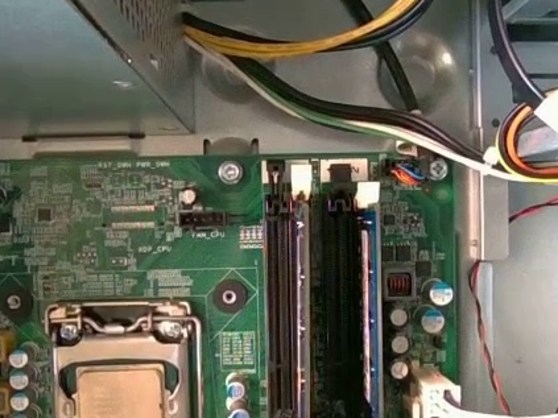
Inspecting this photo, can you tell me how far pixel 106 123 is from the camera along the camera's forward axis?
166 millimetres

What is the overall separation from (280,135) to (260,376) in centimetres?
8.8

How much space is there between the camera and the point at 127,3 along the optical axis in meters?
0.099

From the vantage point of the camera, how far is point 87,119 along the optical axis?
160 millimetres

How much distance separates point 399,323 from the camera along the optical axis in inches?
6.87

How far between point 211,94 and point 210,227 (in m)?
0.050

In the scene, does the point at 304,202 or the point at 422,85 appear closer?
the point at 304,202

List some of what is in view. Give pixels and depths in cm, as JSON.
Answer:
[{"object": "processor socket", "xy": [122, 410], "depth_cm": 17.7}]

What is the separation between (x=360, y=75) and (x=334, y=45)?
0.047 meters

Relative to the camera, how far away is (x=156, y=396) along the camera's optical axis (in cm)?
17.7

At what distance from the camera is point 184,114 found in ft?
0.553

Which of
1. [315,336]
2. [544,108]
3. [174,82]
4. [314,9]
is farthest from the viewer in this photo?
[314,9]

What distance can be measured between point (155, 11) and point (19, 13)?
0.055 metres

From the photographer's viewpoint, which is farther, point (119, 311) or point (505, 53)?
point (119, 311)

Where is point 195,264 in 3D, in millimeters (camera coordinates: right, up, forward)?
(-29, -20, 183)

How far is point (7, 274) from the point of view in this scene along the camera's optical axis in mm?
181

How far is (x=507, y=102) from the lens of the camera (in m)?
0.193

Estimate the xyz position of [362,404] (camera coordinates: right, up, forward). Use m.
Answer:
(0.027, -0.063, 0.166)
